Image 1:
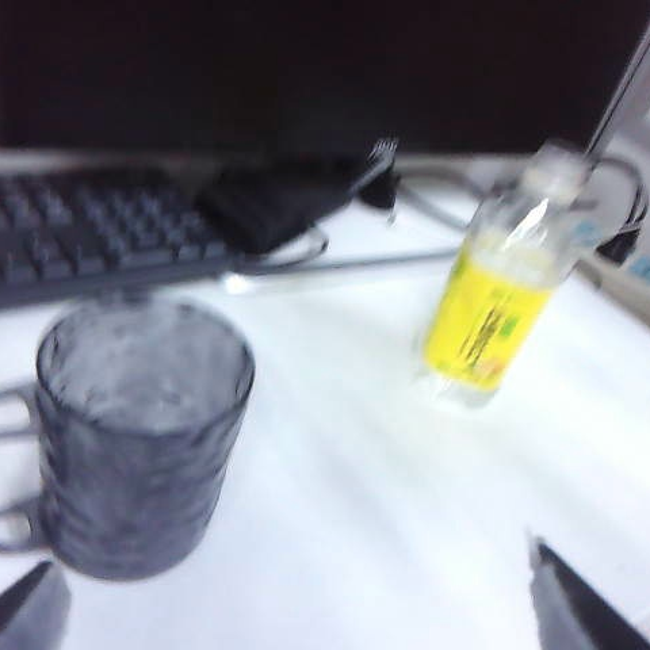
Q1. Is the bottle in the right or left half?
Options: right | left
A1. right

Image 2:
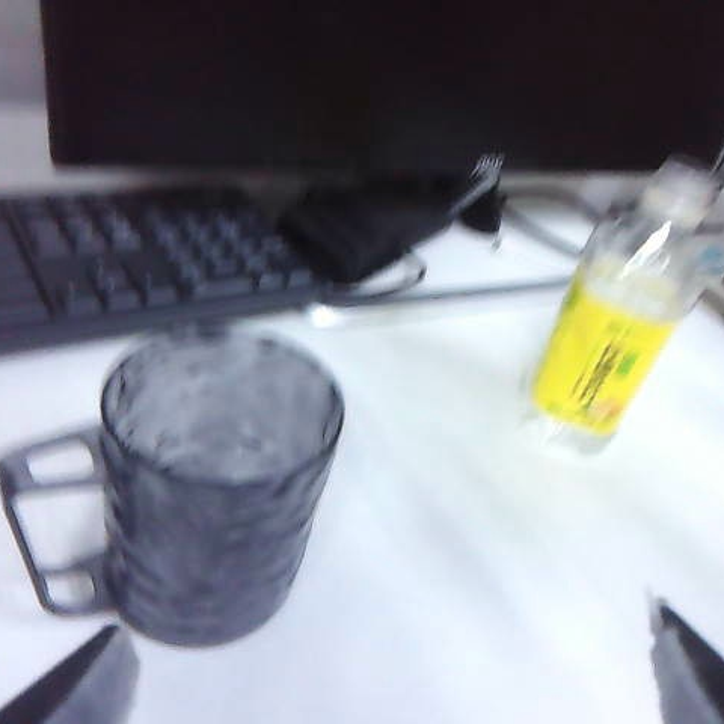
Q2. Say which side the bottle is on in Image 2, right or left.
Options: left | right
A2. right

